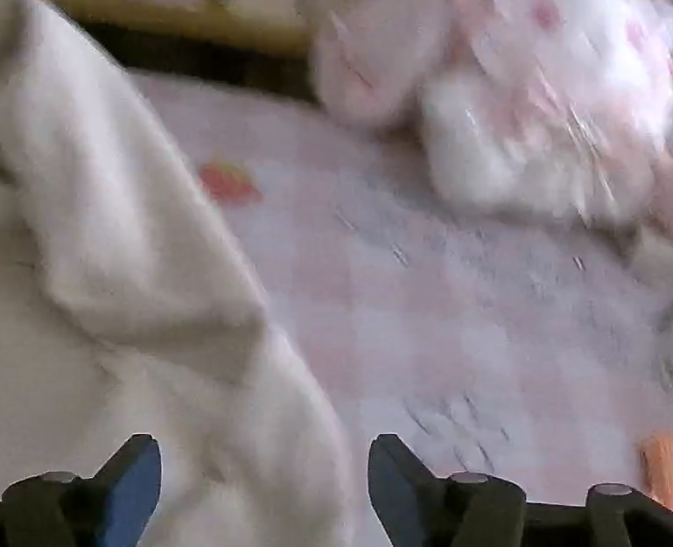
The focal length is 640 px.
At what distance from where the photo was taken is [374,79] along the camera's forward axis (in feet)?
1.258

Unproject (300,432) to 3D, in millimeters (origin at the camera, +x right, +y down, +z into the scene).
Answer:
(-11, 52, 209)

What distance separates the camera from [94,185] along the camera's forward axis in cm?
21.9

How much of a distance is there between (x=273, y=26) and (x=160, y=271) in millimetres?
254

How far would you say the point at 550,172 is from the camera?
0.347 meters

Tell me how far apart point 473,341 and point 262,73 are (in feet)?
0.811

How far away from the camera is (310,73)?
43.3cm

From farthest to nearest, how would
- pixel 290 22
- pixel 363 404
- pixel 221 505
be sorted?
1. pixel 290 22
2. pixel 363 404
3. pixel 221 505

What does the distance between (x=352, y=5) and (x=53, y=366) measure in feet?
0.950

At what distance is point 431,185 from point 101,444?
24.0cm

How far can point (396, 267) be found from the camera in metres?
0.312

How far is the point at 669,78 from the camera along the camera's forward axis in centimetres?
35.4

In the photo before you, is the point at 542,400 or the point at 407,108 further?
the point at 407,108

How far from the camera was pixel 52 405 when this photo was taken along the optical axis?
20.9 cm

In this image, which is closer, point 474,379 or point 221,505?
point 221,505

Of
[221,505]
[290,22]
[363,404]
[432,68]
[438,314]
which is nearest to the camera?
[221,505]

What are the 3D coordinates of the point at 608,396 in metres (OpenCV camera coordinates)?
(0.128, 0.056, 0.284)

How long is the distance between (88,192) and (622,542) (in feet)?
0.662

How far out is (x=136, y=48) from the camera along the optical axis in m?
0.419

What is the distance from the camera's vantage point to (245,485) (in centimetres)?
20.7

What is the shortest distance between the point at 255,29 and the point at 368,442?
29.6 centimetres

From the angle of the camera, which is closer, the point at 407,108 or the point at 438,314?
the point at 438,314

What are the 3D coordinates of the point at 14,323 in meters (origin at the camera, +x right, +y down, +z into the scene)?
(-0.122, 0.019, 0.228)
